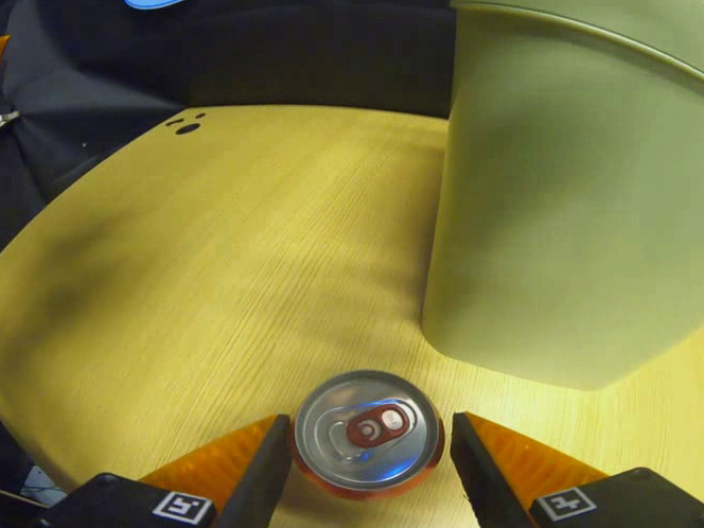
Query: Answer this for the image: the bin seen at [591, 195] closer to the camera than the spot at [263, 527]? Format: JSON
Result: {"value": false}
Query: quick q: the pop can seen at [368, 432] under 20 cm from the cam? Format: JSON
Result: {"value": true}
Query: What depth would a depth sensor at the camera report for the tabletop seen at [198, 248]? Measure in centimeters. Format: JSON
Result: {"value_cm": 33.3}
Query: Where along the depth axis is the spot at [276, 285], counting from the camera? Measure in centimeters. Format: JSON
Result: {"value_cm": 29.2}
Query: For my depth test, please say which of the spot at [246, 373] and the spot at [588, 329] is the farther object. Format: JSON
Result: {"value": "spot at [246, 373]"}
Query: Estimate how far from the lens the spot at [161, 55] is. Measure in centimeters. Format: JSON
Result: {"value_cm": 50.0}
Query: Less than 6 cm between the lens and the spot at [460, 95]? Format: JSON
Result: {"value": false}
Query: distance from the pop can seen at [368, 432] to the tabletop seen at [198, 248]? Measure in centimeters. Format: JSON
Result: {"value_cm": 29.7}
